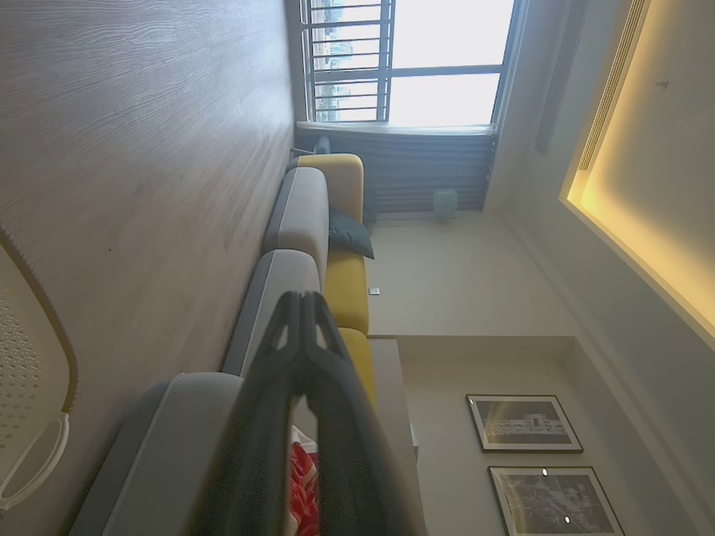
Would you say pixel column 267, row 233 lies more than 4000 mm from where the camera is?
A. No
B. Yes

A

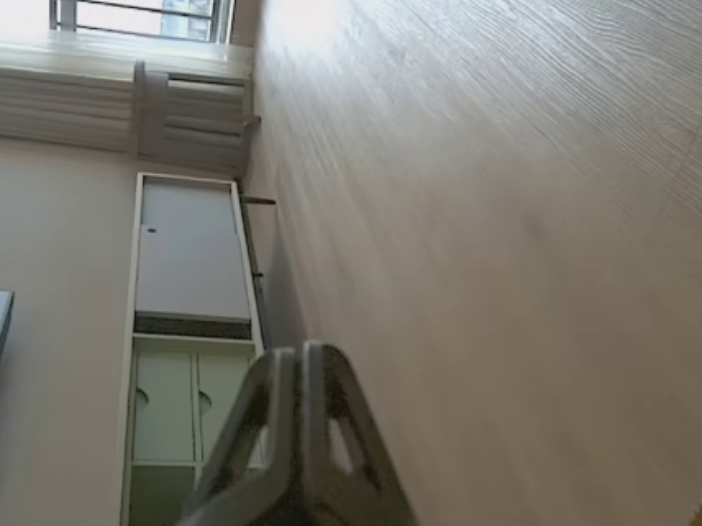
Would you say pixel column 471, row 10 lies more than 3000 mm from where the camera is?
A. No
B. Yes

A

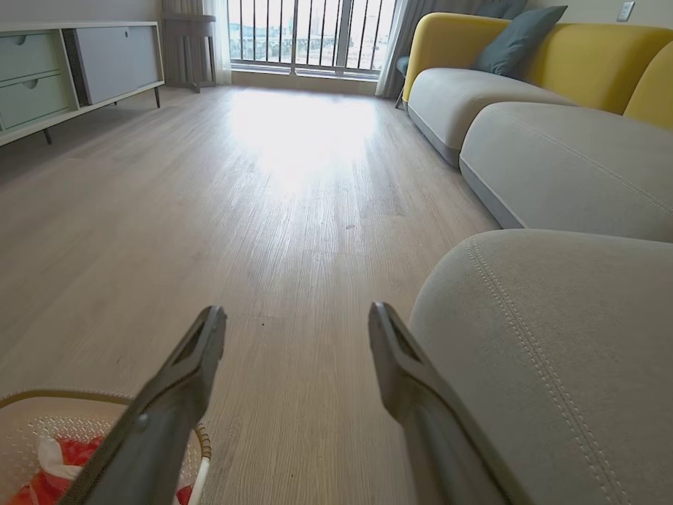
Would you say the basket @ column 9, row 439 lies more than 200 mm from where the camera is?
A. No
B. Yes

B

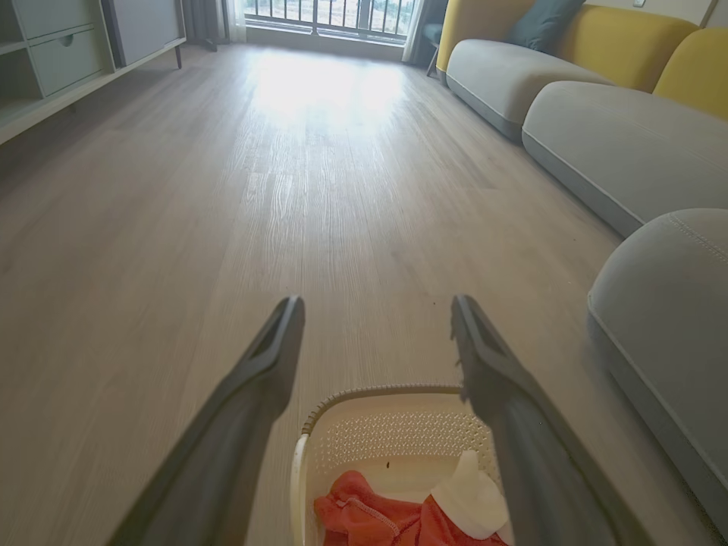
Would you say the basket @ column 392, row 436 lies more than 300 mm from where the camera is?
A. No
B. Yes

B

